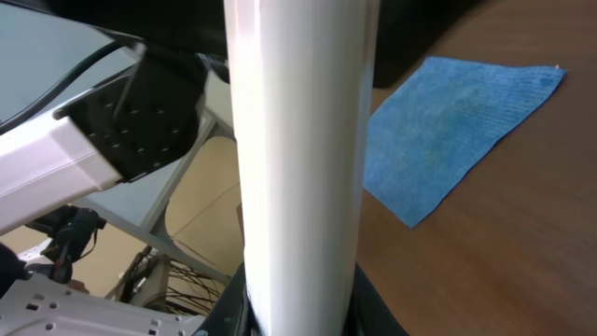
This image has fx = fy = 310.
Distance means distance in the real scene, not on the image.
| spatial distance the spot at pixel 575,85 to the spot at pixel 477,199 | 20 cm |
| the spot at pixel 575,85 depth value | 40 cm |
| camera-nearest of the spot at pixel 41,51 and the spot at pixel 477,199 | the spot at pixel 477,199 |
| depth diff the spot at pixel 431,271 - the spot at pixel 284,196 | 34 cm |
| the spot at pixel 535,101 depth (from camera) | 43 cm |
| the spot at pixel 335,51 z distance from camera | 5 cm |
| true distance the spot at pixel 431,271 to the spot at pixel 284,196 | 40 cm |
